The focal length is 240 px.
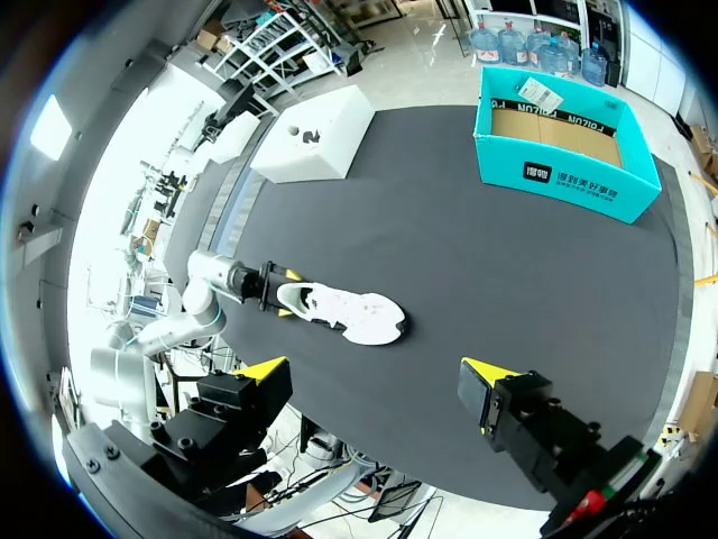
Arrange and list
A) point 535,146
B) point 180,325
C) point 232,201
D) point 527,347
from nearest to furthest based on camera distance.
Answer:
point 535,146 < point 527,347 < point 180,325 < point 232,201

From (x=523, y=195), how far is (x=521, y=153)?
0.415 feet

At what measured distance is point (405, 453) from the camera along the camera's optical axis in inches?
16.05

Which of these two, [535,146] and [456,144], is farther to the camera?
[456,144]

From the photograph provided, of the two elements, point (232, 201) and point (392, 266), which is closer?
point (392, 266)

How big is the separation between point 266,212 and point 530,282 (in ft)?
2.881

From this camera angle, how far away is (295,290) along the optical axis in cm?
54.0

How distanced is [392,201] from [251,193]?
0.733 meters

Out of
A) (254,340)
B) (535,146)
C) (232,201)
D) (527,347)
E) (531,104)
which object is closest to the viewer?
(535,146)

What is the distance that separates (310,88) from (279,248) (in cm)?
357.1

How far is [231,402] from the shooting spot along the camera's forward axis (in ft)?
0.227

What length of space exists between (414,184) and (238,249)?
747 millimetres

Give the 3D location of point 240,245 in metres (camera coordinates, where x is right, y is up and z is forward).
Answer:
(-0.562, 0.129, 0.858)

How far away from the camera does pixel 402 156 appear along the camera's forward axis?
1.928 ft

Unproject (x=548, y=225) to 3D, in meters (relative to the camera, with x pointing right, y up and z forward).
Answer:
(0.357, 0.106, 0.386)

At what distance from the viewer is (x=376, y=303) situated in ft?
1.469

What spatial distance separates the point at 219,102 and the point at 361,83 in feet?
10.339

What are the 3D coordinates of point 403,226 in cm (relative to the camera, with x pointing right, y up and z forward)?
(6.4, 11.7, 53.8)

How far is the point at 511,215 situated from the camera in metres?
0.428

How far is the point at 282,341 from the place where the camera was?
2.064 feet

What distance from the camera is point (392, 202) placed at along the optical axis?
0.567 m

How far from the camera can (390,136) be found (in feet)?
2.048

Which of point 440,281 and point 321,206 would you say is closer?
point 440,281
